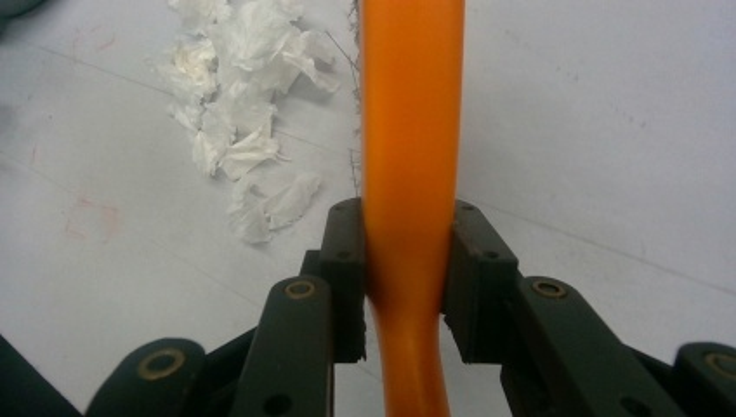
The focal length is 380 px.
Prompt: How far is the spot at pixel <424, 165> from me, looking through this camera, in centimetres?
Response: Around 8.5 cm.

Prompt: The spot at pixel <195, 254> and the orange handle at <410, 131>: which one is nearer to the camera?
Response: The orange handle at <410, 131> is the nearer one.

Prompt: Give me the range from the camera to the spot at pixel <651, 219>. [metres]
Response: Approximately 0.150 m.

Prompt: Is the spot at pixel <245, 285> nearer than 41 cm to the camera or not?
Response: yes

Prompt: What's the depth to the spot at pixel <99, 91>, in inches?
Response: Roughly 11.1 in from the viewpoint.

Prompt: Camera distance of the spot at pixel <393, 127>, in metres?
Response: The camera is 0.083 m from the spot at pixel <393, 127>.

